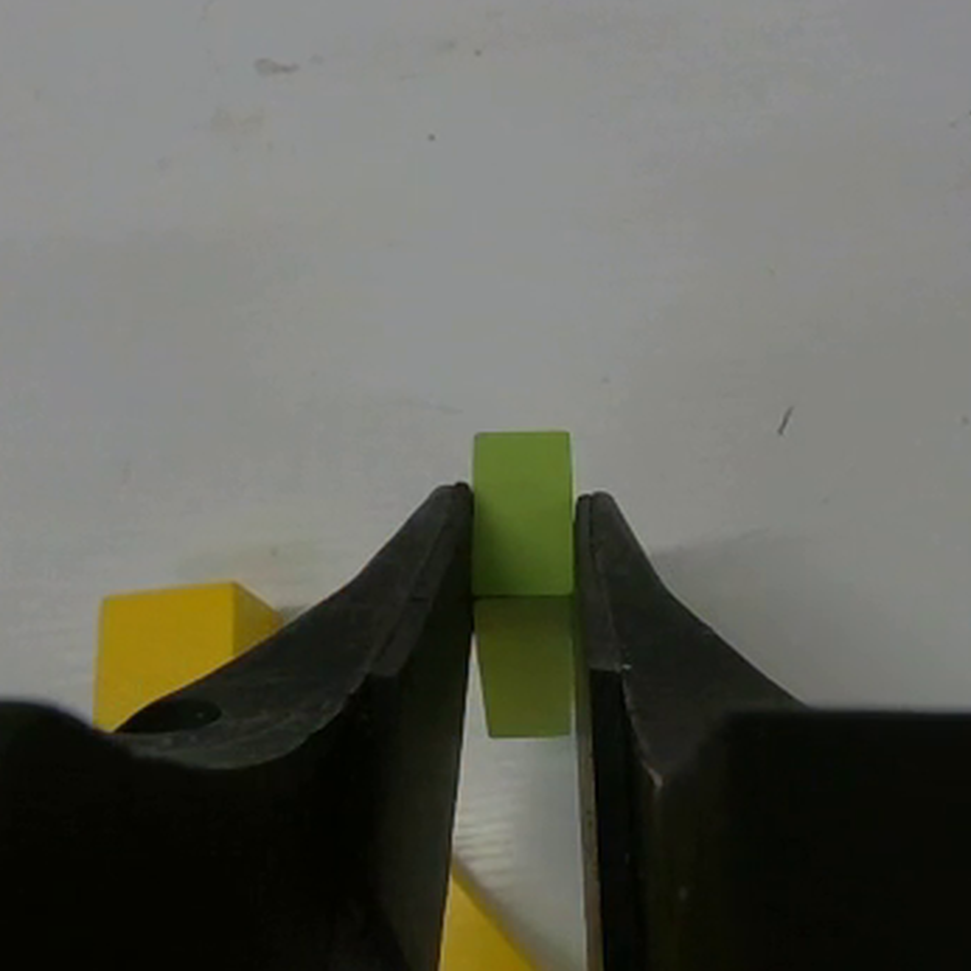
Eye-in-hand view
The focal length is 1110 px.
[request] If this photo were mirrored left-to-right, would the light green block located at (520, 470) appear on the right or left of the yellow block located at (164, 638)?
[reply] left
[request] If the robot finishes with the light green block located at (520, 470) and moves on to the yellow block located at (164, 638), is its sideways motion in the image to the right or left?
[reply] left
